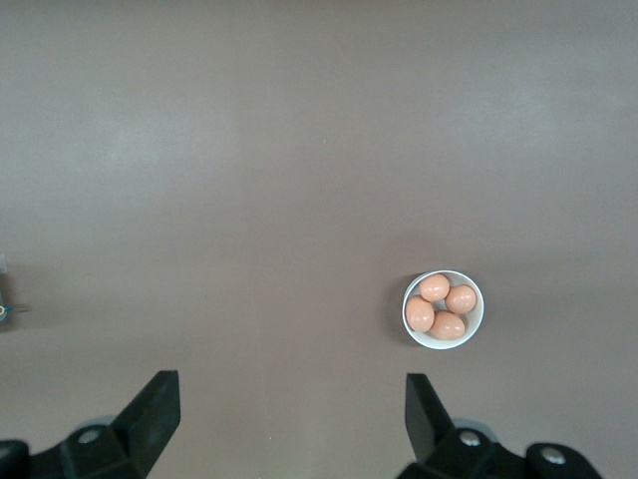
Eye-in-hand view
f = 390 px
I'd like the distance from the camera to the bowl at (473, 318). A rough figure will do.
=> 57 centimetres.
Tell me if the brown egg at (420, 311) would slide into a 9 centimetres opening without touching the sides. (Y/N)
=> Y.
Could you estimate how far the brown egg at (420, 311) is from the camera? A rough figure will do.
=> 56 centimetres.
